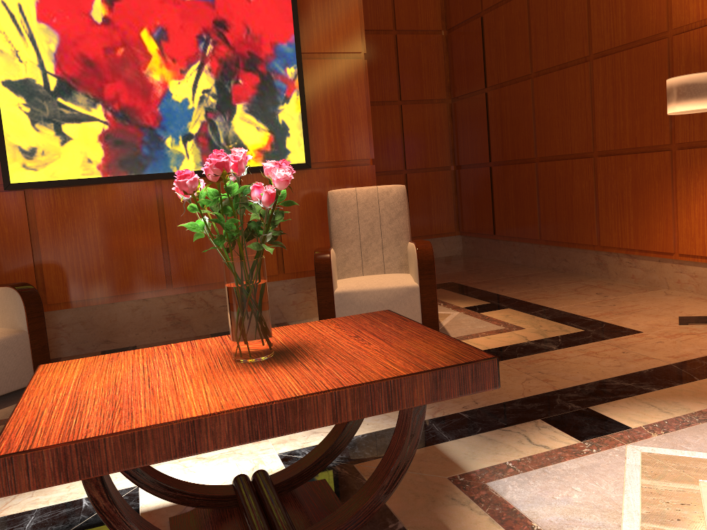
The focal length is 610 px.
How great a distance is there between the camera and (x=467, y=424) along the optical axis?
2475 mm

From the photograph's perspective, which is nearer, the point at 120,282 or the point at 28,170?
the point at 28,170

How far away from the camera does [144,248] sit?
13.7 ft

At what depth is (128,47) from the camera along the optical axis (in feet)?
13.1

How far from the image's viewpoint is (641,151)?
15.5 feet

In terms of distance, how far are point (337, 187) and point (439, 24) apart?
355cm

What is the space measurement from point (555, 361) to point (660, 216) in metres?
2.06

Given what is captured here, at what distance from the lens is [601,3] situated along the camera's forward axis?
4918 mm

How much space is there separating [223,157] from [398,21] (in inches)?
237

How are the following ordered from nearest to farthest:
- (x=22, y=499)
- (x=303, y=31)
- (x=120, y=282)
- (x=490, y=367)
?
(x=490, y=367)
(x=22, y=499)
(x=120, y=282)
(x=303, y=31)

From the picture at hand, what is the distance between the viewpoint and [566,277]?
5.46 m

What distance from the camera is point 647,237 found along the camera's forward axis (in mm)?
4723

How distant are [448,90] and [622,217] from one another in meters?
3.06

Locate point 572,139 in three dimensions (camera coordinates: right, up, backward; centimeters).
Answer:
(193, 90, -541)

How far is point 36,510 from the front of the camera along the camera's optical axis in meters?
2.06

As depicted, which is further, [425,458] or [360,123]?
[360,123]

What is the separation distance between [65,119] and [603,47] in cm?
407

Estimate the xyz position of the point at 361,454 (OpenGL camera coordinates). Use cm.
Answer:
(3, -80, -228)

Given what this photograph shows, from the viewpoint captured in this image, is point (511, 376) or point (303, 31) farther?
point (303, 31)

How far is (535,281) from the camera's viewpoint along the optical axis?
17.8ft

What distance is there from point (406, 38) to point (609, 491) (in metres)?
6.05

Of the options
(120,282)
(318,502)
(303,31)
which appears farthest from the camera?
(303,31)

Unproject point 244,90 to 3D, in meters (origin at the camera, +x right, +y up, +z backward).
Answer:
(-0.76, 1.05, -4.28)
